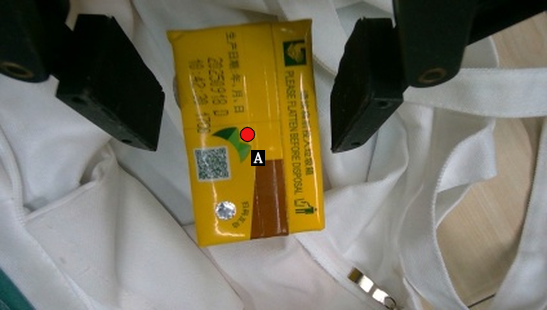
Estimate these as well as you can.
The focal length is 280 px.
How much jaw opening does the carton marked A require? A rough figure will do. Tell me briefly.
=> roughly 4 centimeters
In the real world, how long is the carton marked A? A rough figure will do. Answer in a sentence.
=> It comes to about 6 centimeters.
